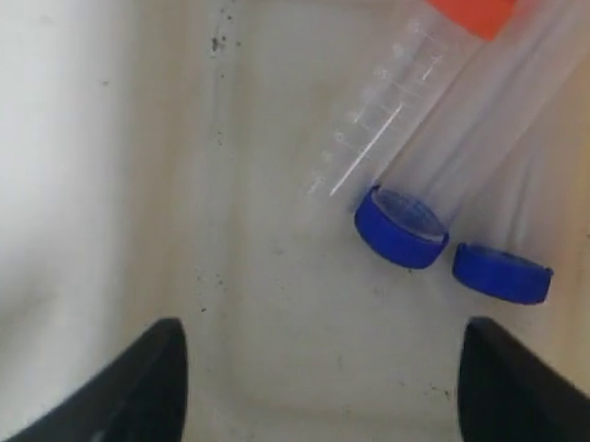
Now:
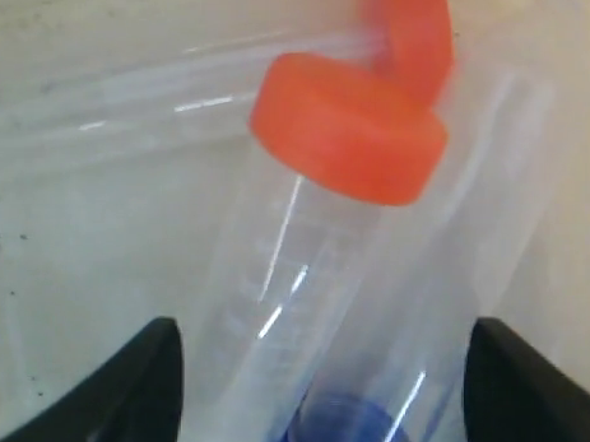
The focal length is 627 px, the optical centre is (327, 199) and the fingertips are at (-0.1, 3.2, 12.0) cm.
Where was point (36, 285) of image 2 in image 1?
[237, 77]
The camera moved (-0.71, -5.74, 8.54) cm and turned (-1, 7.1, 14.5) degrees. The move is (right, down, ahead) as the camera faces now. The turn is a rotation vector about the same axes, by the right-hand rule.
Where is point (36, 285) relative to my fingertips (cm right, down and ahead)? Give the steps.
Same point in image 1: (237, 77)
Lens distortion: small
Without the rotation = (237, 77) rotated by (1, -7.1, -14.5) degrees = (126, 99)
Shift in y = 99 - 285 = -186 px
Pixels from centre = 99 - 199 = -100 px
Depth = (focal length * move down - pixels from centre * move ahead) / shift = (627 * (-5.74) - (-100) * 8.54) / (-186) = (-3598.98 - (-854)) / (-186) = -2744.98 / (-186) = 14.8 cm
Right of the camera = (x - centre x) * depth / focal length = (36 - 327) * 14.8 / 627 = -6.9 cm
Down from the camera = (y - centre y) * depth / focal length = (285 - 199) * 14.8 / 627 = 2.0 cm
From the fingertips = (right, down, depth) - fingertips = (-6.9, 2.0, 14.8) - (-0.1, 3.2, 12.0) = (-6.8, -1.2, 2.8) cm
Between the fingers? no
